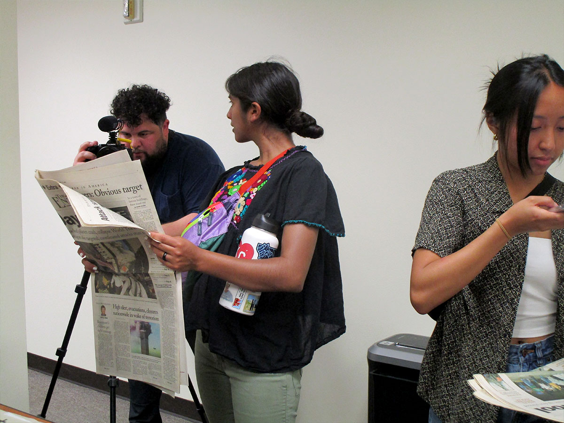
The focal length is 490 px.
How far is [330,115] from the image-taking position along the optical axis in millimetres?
2115

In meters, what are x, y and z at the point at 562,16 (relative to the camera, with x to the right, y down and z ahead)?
(0.95, -0.66, 1.64)

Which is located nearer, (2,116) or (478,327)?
(478,327)

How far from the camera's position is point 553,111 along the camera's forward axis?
34.8 inches

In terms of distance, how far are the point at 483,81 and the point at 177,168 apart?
1190mm

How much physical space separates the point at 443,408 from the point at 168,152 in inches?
54.2

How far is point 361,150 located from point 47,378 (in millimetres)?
2555

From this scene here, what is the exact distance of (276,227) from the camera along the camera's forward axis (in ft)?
3.82

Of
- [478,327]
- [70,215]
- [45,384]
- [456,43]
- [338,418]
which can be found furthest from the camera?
[45,384]

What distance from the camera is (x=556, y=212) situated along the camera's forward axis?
2.71 ft

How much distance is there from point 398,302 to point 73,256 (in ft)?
6.88

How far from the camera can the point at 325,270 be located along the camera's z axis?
4.29 ft

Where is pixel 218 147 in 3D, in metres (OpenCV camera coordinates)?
(-0.32, -0.32, 2.48)

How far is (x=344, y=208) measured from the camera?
2105mm

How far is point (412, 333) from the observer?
195 cm

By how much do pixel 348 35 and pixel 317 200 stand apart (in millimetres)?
1144

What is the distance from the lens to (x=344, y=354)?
2117 mm

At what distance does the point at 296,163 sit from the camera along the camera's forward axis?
48.6 inches

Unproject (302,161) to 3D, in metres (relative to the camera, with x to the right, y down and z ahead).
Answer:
(0.05, -0.13, 1.24)

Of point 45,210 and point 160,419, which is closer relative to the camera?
point 160,419

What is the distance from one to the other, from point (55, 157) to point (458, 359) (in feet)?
9.47

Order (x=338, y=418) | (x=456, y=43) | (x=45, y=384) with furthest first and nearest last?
(x=45, y=384)
(x=338, y=418)
(x=456, y=43)

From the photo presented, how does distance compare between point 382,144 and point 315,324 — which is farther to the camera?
point 382,144
